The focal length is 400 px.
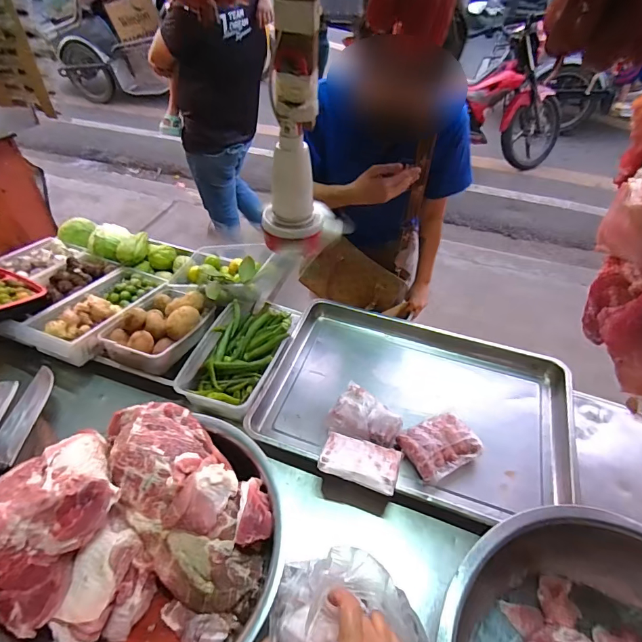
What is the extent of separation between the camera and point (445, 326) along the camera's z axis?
2077mm

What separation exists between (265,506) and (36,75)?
695 mm

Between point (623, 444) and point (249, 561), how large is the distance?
711 millimetres

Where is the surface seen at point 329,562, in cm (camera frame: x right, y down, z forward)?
(1.0, 29.5, 48.7)

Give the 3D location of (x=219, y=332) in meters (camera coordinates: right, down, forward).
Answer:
(-0.215, 0.025, 0.848)

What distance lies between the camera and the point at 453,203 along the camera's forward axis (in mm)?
2591

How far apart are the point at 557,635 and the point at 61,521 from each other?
0.676 meters

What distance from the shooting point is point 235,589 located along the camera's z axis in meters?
0.548

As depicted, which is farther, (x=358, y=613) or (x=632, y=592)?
(x=632, y=592)

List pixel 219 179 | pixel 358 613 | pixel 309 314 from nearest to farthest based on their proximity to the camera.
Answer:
pixel 358 613 < pixel 309 314 < pixel 219 179

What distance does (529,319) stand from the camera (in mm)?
2209

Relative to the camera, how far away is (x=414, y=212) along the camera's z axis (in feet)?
3.102

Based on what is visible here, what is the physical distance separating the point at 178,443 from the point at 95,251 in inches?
25.32

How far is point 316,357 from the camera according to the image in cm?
89.7

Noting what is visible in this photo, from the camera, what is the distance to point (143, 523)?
0.567 meters

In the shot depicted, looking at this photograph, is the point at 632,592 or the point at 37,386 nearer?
the point at 632,592

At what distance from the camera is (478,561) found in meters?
0.514

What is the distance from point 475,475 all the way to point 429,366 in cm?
25.0

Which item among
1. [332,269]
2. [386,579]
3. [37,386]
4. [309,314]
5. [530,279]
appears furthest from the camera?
[530,279]

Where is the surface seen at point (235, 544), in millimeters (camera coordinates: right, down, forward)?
(-121, 317, 564)

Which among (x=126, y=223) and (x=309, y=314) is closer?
(x=309, y=314)

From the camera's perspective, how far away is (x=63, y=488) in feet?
1.613

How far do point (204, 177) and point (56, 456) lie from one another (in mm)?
1394
